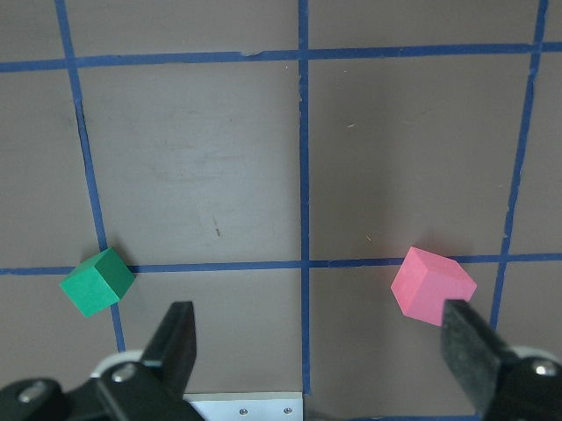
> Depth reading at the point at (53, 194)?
Roughly 463mm
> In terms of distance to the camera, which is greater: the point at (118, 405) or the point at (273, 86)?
The point at (273, 86)
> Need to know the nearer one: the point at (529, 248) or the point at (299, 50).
The point at (299, 50)
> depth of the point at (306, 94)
Roughly 431mm
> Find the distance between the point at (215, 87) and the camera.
Roughly 428mm
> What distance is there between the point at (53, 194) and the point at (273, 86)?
Roughly 276mm
